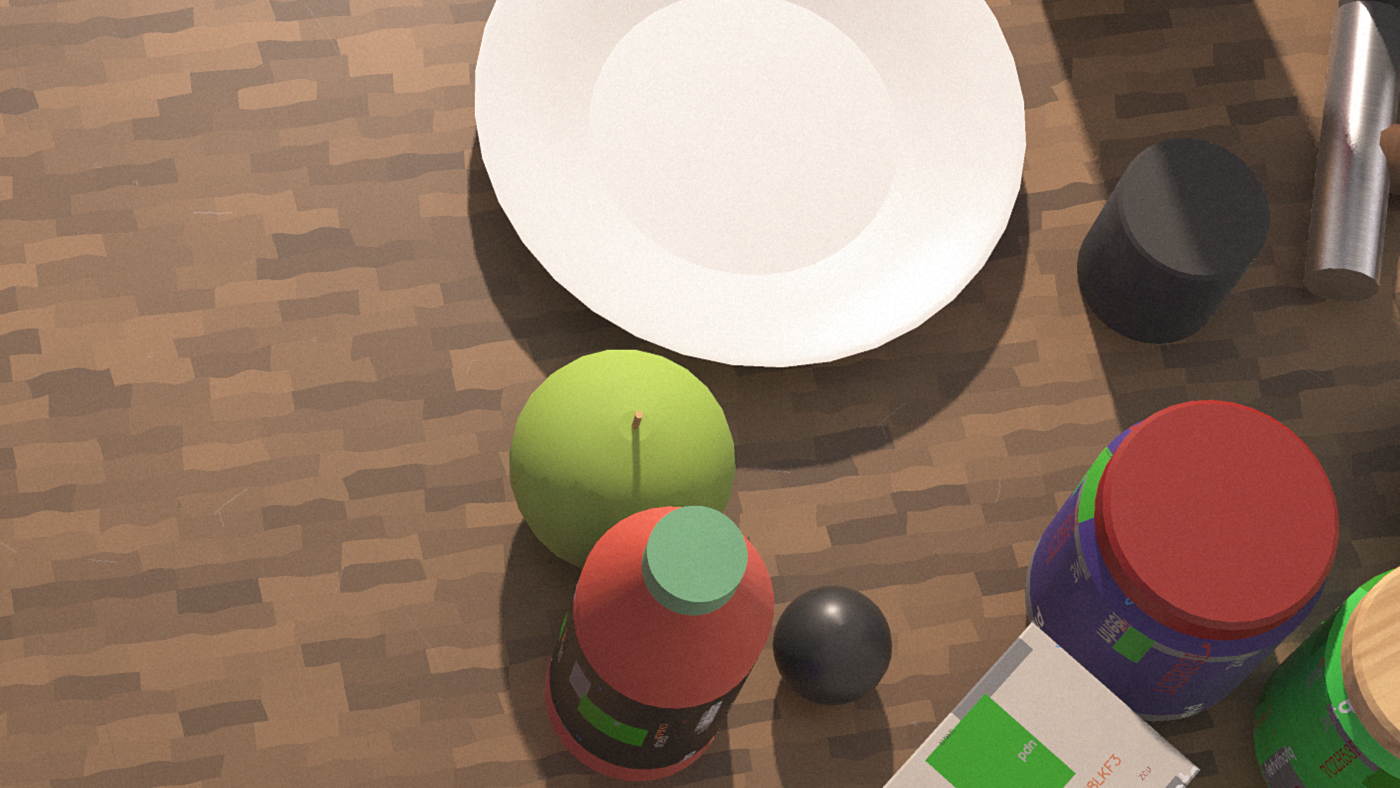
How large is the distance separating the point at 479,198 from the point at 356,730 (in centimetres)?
19.8

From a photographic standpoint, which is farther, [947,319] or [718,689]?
[947,319]

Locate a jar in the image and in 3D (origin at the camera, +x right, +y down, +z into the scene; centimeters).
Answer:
[1185,556], at (15.3, 5.1, 107.1)

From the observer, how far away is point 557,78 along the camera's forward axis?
120.3 centimetres

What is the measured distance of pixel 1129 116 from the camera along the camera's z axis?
1.241 m

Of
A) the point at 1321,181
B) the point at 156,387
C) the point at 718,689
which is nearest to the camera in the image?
the point at 718,689

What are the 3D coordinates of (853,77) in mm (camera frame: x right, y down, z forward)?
(56, -114, 1226)

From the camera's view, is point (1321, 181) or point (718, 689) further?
point (1321, 181)

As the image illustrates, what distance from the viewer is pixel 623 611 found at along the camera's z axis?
1020 millimetres

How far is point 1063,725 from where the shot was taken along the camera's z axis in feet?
3.521

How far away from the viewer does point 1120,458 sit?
1.080 metres

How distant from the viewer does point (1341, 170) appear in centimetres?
121.8

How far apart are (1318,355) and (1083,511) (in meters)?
0.167

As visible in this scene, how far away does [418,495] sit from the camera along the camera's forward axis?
114.8 cm

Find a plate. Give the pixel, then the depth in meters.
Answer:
(754, 163), 1.208 meters

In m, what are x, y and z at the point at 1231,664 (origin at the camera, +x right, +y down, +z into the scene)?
(0.171, 0.087, 1.093)

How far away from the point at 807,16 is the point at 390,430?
22.2 cm

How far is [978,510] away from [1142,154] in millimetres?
135

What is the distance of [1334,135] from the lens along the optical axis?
1226 millimetres
